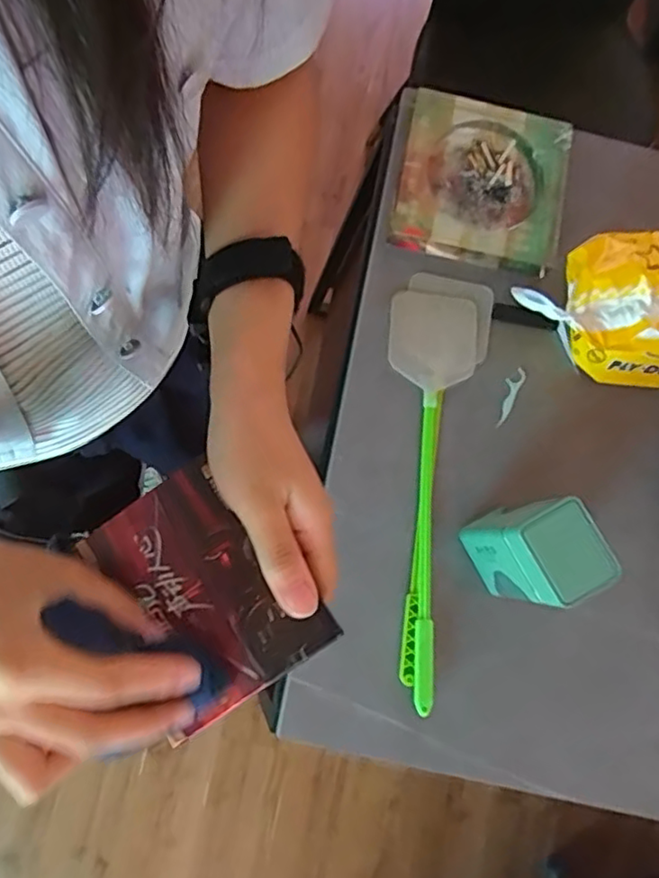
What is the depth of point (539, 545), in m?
0.62
